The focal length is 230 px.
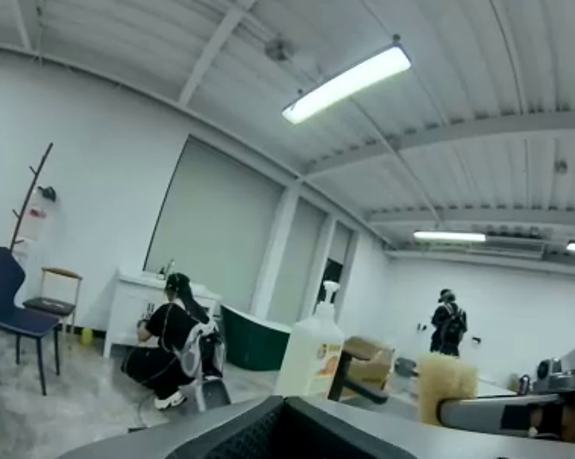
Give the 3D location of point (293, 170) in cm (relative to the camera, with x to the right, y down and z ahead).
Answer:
(9.0, -87.0, 342.4)

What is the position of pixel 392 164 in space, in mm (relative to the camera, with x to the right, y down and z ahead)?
(1328, -872, 2880)

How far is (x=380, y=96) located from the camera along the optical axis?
2023mm

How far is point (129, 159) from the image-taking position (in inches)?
89.90

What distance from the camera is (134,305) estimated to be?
1.756 metres

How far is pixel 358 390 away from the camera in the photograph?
37.8cm

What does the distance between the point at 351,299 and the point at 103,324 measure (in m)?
4.003

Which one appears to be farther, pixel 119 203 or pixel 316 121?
pixel 316 121

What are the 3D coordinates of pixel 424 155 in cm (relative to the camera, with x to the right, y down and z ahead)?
(156.4, -91.6, 250.7)

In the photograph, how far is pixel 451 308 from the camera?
272.9cm

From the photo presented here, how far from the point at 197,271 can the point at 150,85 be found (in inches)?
90.25

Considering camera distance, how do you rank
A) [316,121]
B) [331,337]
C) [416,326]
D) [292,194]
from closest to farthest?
[331,337] < [316,121] < [292,194] < [416,326]

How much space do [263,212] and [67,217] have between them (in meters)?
2.463

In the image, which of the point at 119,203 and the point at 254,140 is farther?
the point at 254,140

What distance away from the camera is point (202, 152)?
292.9 cm

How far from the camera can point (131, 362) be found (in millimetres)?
1256

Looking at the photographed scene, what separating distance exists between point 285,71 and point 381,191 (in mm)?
2285

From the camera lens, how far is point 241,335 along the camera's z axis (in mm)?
2359

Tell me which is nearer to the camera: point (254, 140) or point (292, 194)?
point (254, 140)

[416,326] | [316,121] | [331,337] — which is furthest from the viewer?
[416,326]

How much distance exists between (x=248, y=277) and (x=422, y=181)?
277.8 centimetres

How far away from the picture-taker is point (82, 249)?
74.42 inches

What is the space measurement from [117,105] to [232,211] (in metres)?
1.927
